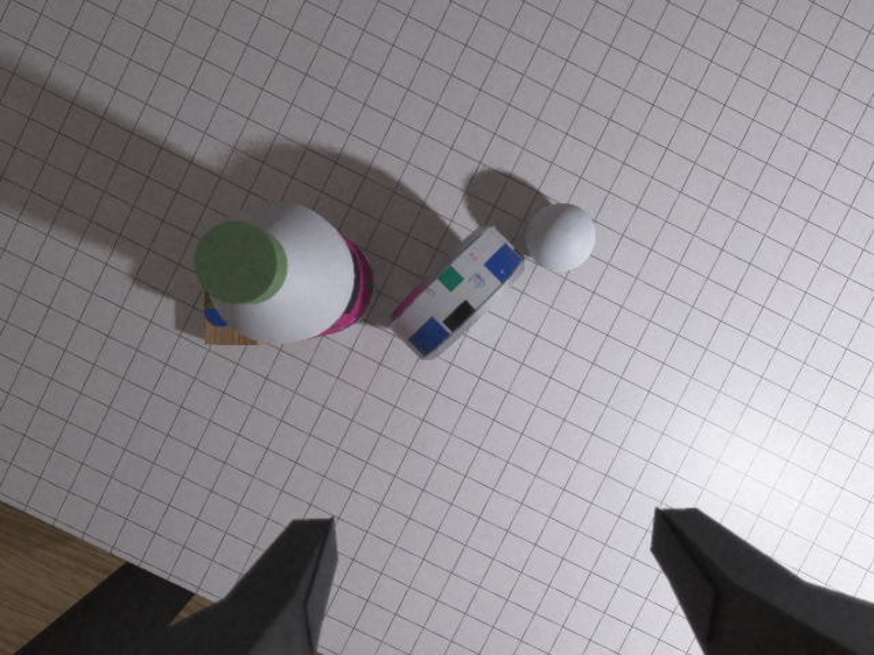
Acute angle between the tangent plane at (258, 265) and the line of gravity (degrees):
90
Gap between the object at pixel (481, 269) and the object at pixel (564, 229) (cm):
1.3
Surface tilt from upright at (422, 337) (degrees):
41
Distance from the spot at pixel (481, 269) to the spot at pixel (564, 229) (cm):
7.2
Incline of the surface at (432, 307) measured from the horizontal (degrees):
23
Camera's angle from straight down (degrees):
2
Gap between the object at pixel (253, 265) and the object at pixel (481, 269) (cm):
1.8
